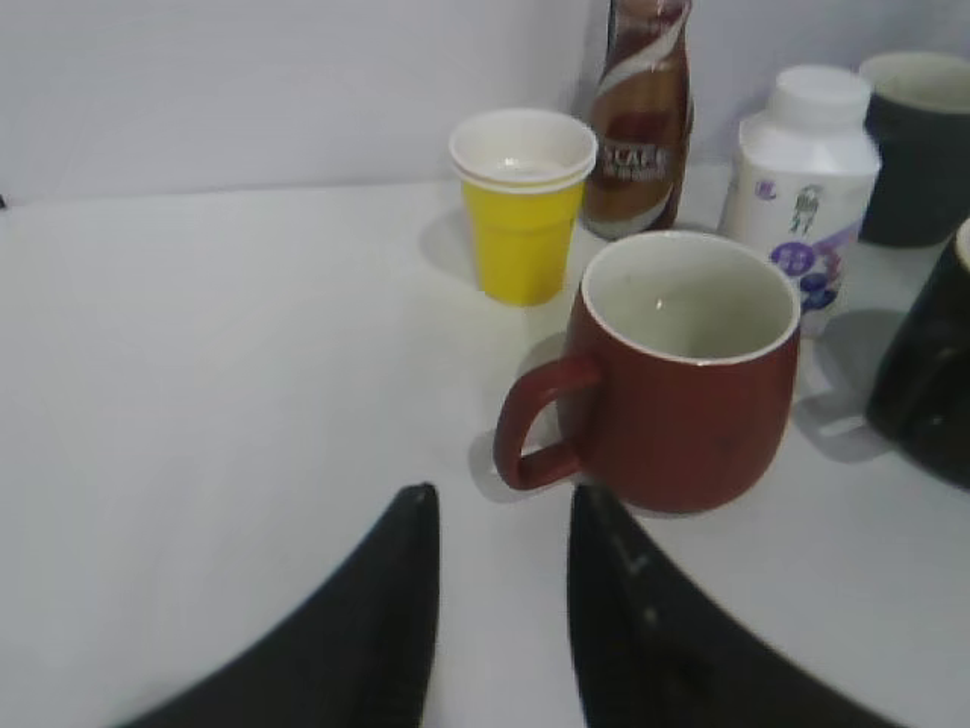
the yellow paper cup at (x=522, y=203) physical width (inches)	2
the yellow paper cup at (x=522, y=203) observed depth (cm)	34
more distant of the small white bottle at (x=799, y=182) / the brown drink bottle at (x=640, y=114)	brown drink bottle
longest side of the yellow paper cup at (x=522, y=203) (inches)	4
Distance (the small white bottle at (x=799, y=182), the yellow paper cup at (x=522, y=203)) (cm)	12
